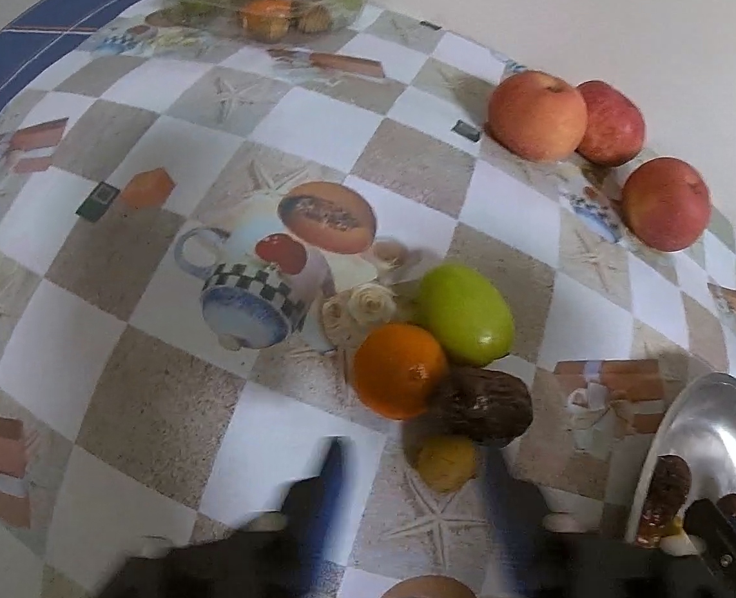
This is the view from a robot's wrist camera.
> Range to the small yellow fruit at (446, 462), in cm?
14 centimetres
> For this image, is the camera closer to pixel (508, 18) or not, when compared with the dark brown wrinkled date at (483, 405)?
No
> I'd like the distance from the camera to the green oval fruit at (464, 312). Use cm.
16 centimetres
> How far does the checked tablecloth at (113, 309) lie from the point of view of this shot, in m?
0.16 metres
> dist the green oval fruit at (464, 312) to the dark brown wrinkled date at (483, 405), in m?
0.04 metres
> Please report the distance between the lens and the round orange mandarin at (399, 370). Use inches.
6 inches
